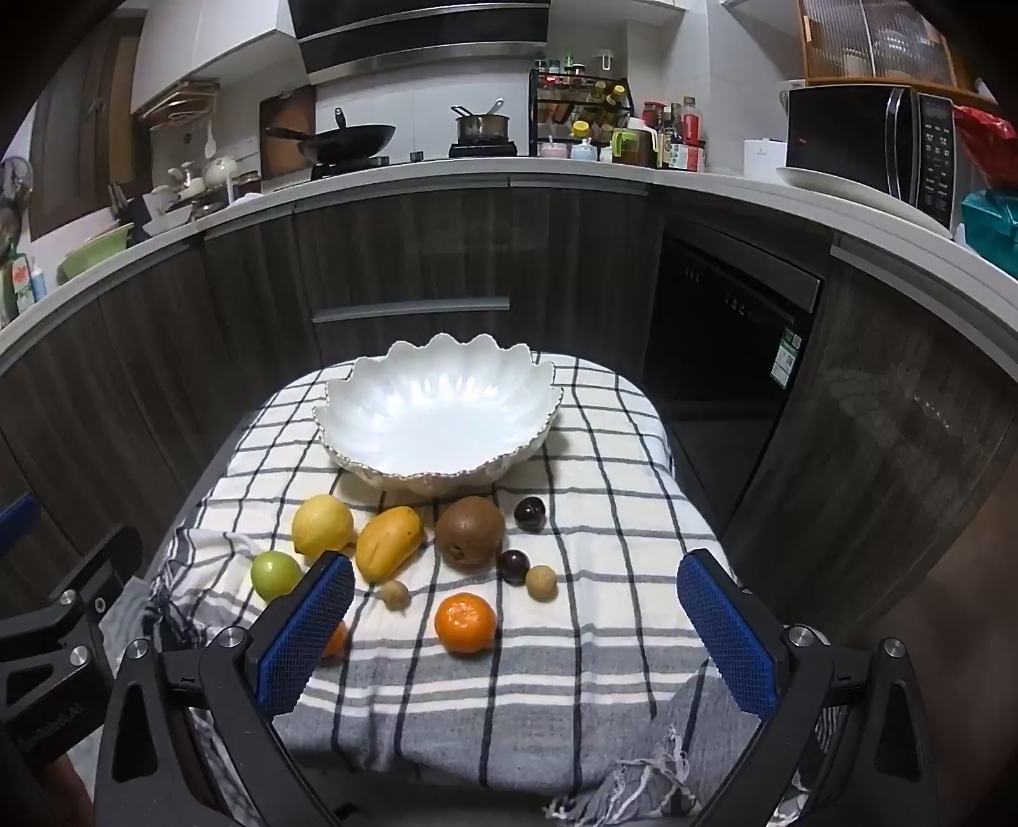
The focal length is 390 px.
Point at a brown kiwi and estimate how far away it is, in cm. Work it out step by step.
Location: (471, 527)
Opposite edges: (461, 568), (476, 496)
Apparent span = √((476 - 461)² + (568 - 496)²) = 74 px
Physical span ≈ 6.3 cm
Depth = focal length × physical span / apparent span = 390 × 6.3 / 74 = 33.2 cm
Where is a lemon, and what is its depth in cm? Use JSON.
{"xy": [323, 523], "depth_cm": 30.9}
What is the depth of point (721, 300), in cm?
64.4
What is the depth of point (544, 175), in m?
0.814
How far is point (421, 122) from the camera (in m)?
1.094
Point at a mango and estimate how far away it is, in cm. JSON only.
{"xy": [394, 535], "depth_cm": 31.8}
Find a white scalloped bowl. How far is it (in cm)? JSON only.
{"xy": [436, 417], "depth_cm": 49.8}
